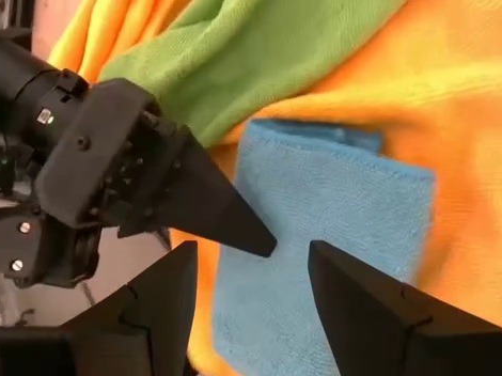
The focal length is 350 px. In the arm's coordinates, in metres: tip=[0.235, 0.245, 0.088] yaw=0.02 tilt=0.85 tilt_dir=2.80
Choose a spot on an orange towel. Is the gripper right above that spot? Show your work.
Orange towel: at (455, 81)
Where the gripper would land: (363, 225)
Gap right in the image ≈ 0.029 m
Gap up in the image ≈ 0.062 m
Image right, in the arm's axes = (cos(yaw), sin(yaw)) = (cos(0.02), sin(0.02)) = (1.000, 0.020)
Image up, in the arm's axes = (-sin(yaw), cos(yaw)) = (-0.020, 1.000)
Move = gap right × image right + gap up × image up = 0.029 × (1.000, 0.020) + 0.062 × (-0.020, 1.000) = (0.028, 0.063) m
Target = tip + move = (0.235, 0.245) + (0.028, 0.063) = (0.263, 0.308) m
Length of the move = √(0.028² + 0.063²) = 0.069 m
Lined up (within 0.02 m)? 0.069 ≥ 0.02, so no
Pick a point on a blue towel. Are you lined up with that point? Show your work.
Blue towel: at (329, 192)
Where the gripper would land: (363, 225)
Gap right in the image ≈ -0.018 m
Gap up in the image ≈ 0.013 m
Image right, in the arm's axes = (cos(yaw), sin(yaw)) = (cos(0.02), sin(0.02)) = (1.000, 0.020)
Image up, in the arm's axes = (-sin(yaw), cos(yaw)) = (-0.020, 1.000)
Move = gap right × image right + gap up × image up = -0.018 × (1.000, 0.020) + 0.013 × (-0.020, 1.000) = (-0.018, 0.013) m
Target = tip + move = (0.235, 0.245) + (-0.018, 0.013) = (0.217, 0.258) m
Length of the move = √((-0.018)² + 0.013²) = 0.022 m
Lined up (within 0.02 m)? 0.022 ≥ 0.02, so no
